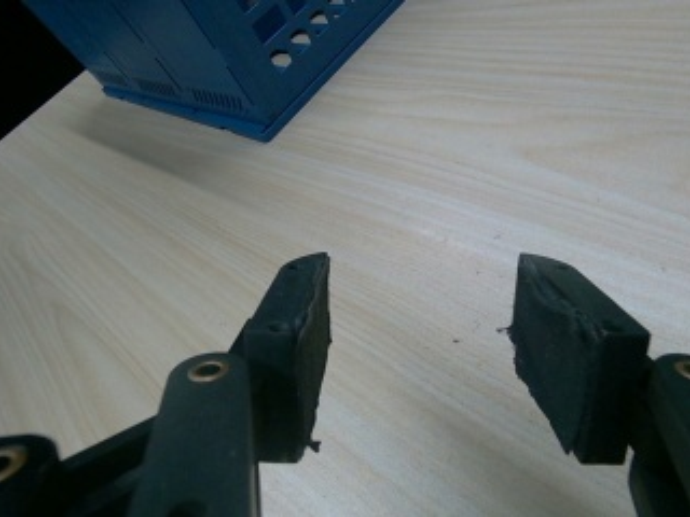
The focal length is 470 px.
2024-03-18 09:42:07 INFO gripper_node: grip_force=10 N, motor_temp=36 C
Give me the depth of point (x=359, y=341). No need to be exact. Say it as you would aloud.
Seventeen centimetres.
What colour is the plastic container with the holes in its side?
The container is blue.
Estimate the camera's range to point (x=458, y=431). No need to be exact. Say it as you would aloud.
Fourteen centimetres.
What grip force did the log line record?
The log line recorded a grip force of 10 N.
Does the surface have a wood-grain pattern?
Yes, it has a wood-grain pattern.
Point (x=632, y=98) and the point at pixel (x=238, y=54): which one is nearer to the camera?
Point (x=632, y=98).
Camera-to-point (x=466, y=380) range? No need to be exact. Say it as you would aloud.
Fifteen centimetres.
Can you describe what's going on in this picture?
Two dark gripper fingers reach in from the bottom of the view, held open with nothing between them. Beneath them is a pale surface with a wood-grain pattern, scattered with a few dark specks. A blue plastic container with holes in its side is partly visible at the top left.
